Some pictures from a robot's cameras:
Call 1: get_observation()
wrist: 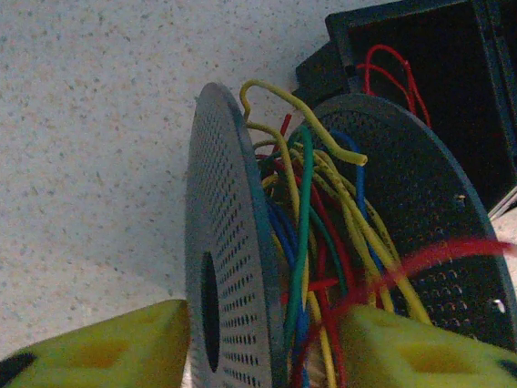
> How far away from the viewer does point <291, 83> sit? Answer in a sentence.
Judging by eye, point <291, 83> is 280 mm from the camera.
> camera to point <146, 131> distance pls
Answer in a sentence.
The image puts point <146, 131> at a depth of 249 mm.
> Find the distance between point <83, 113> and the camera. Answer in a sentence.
In camera coordinates, point <83, 113> has a depth of 237 mm.
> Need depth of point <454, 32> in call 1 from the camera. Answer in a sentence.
Looking through the camera, point <454, 32> in call 1 is about 248 mm away.
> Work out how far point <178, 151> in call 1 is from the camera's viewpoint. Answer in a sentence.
Relative to the camera, point <178, 151> in call 1 sits at a depth of 256 mm.
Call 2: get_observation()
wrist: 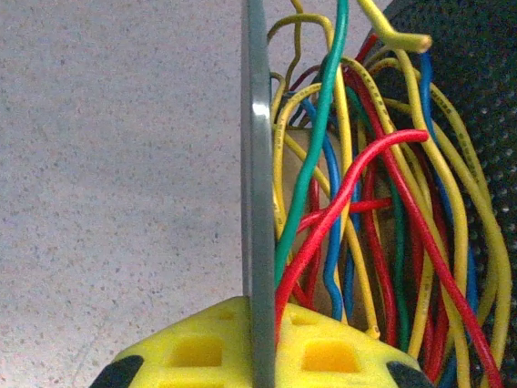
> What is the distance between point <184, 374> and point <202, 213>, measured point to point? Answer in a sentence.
The distance separating point <184, 374> and point <202, 213> is roughly 296 mm.
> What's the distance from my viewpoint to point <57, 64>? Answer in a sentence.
The estimated depth of point <57, 64> from the camera is 351 mm.
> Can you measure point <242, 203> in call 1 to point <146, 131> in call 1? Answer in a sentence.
The distance of point <242, 203> in call 1 from point <146, 131> in call 1 is about 184 mm.
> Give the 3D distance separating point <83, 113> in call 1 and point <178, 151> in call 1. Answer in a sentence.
The vector from point <83, 113> in call 1 to point <178, 151> in call 1 has a length of 68 mm.
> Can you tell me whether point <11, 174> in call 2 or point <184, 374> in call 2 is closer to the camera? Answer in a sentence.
Comparing point <11, 174> in call 2 and point <184, 374> in call 2, the smaller distance from the camera belongs to point <184, 374> in call 2.
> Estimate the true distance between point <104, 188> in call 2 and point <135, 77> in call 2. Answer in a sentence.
The vector from point <104, 188> in call 2 to point <135, 77> in call 2 has a length of 125 mm.
